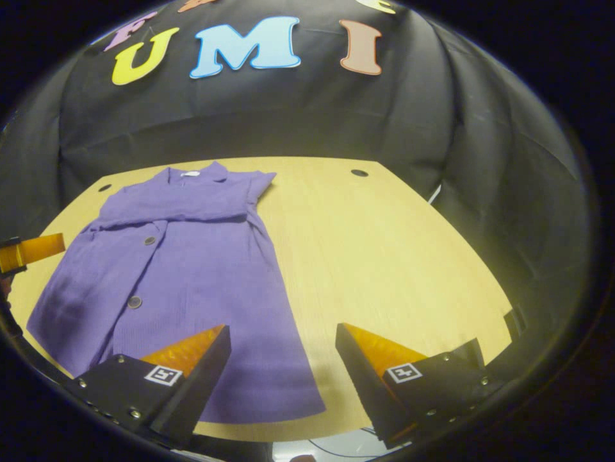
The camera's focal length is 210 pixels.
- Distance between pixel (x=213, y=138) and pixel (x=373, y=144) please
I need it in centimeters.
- Approximately 56.2 cm.
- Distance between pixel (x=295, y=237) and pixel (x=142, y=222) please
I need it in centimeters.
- Approximately 29.6 cm.
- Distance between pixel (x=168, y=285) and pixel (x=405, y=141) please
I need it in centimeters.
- Approximately 82.1 cm.
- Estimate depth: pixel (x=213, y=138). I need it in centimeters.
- 56.2 cm from the camera.
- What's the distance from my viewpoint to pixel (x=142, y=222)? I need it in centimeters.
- I'd say 29.9 cm.
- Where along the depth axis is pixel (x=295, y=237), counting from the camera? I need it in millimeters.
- Roughly 329 mm from the viewpoint.
